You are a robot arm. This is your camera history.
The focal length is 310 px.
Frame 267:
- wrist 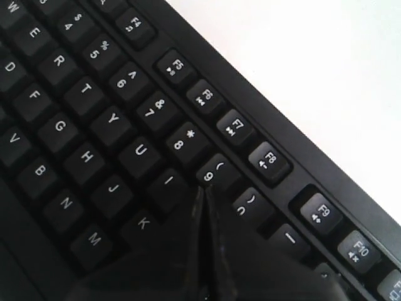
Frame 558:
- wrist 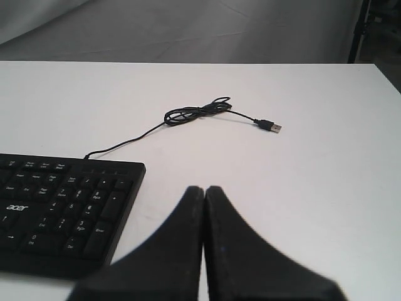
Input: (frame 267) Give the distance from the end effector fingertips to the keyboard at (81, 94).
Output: 7.9 cm
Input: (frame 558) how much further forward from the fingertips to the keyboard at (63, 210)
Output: 17.3 cm
